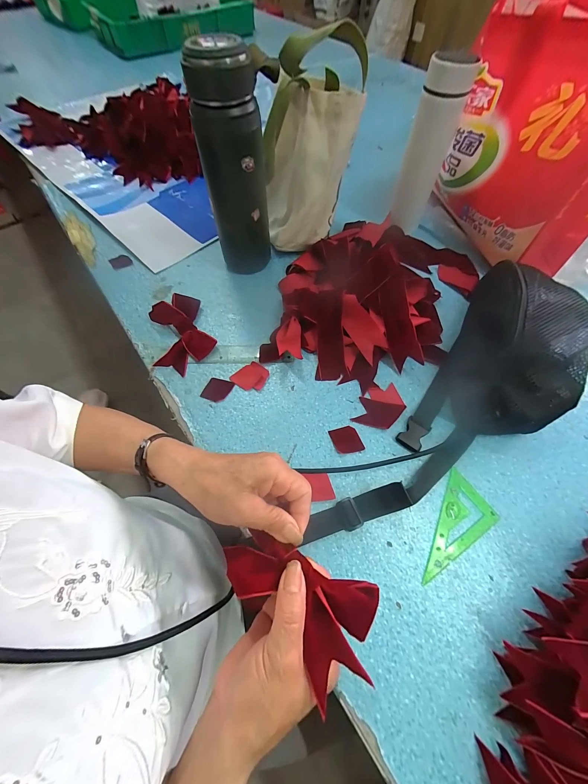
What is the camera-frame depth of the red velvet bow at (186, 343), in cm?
41.3
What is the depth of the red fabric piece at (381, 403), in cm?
36.3
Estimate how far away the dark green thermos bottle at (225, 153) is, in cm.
38.5
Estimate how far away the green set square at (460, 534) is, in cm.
29.6
